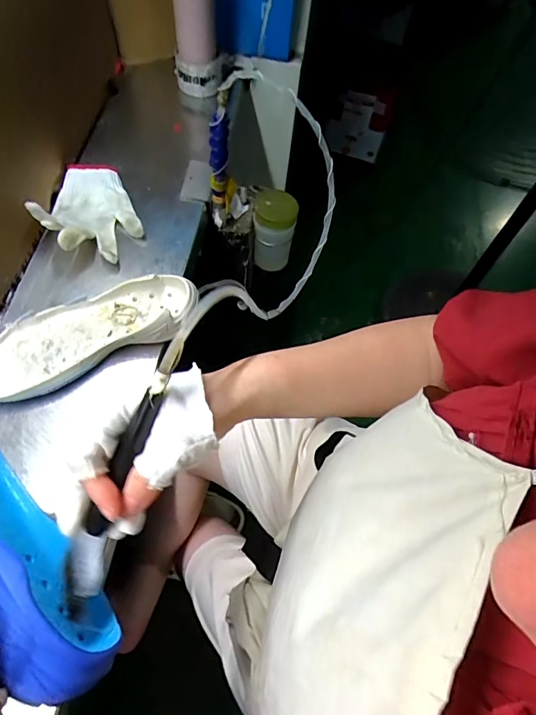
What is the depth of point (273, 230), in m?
0.751
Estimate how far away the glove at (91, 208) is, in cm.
62.6
